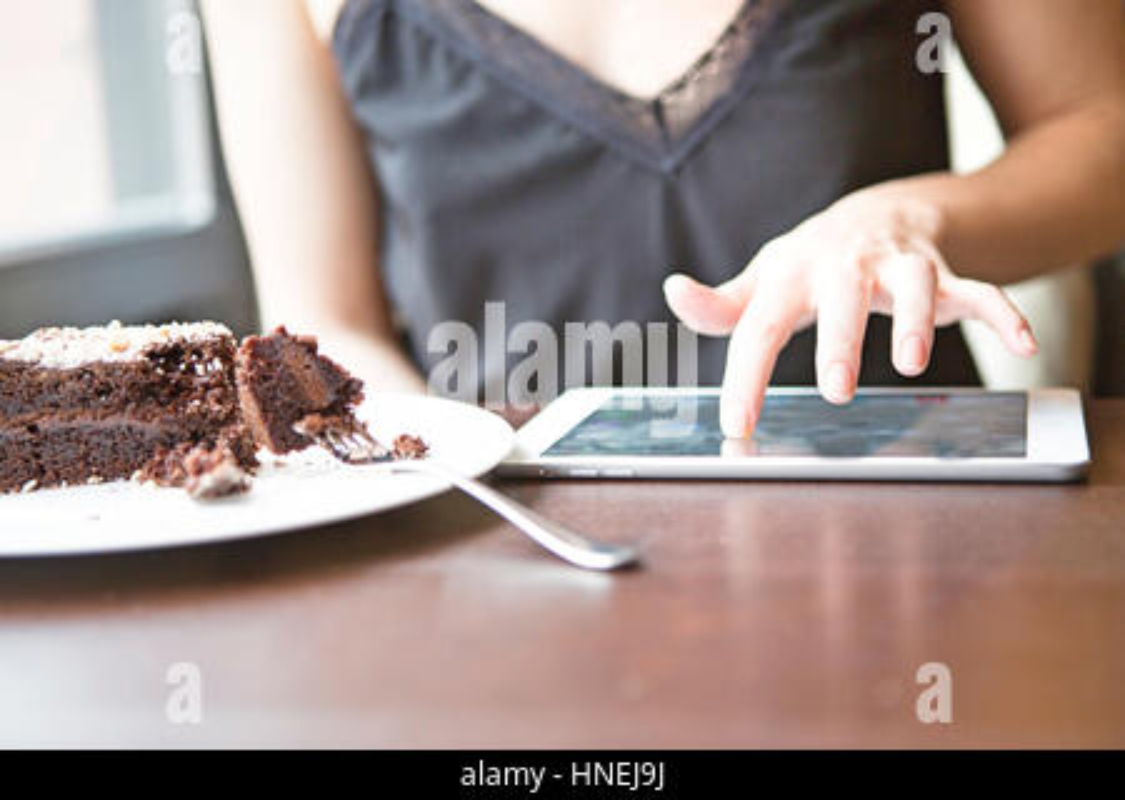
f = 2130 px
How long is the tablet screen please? ~17.2 centimeters
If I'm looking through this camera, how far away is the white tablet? ~74.1 centimeters
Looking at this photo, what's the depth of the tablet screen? ~76.0 centimeters
